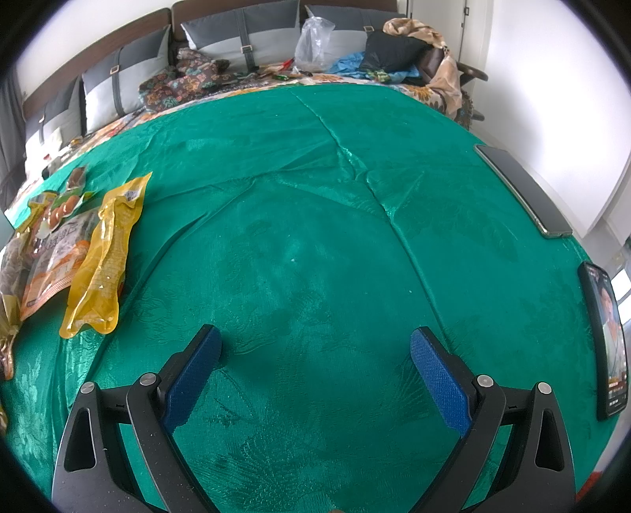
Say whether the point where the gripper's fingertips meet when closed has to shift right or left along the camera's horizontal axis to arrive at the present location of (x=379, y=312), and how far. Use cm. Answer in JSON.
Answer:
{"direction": "right", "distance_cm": 3.6}

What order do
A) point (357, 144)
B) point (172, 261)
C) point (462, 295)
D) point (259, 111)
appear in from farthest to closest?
1. point (259, 111)
2. point (357, 144)
3. point (172, 261)
4. point (462, 295)

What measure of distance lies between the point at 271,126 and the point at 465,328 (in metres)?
0.295

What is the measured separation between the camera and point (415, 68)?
779mm

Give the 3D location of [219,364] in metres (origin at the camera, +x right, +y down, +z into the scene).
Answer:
(-0.046, 0.051, 0.108)

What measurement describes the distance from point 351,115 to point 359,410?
337mm

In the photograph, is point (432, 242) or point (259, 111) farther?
point (259, 111)

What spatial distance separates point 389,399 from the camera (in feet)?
0.315

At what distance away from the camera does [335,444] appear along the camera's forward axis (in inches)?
3.35

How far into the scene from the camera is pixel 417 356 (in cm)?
10.0

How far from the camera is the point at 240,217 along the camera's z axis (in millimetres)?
168

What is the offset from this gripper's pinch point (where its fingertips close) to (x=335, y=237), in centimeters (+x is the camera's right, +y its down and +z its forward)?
(1.5, -5.2, 2.4)

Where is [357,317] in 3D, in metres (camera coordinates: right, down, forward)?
(0.024, 0.029, 0.122)

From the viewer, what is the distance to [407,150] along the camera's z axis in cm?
22.7

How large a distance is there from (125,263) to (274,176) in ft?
0.455

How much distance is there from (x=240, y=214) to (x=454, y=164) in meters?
0.225

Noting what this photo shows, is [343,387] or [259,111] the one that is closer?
[343,387]

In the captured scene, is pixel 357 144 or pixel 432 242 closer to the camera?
pixel 432 242

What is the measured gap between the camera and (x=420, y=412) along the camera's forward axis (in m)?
0.090

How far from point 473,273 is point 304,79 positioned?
95.1cm

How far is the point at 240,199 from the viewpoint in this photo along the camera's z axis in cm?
18.0

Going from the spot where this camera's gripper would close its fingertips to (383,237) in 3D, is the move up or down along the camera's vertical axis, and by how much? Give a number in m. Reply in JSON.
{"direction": "up", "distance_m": 0.053}

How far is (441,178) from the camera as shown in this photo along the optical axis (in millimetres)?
197

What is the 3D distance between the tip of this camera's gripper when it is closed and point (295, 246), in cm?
5.2

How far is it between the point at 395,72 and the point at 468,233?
1082 millimetres

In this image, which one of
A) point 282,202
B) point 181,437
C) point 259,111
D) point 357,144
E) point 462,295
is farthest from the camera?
point 259,111

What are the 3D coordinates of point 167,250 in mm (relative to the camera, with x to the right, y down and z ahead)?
(-103, -8, 152)
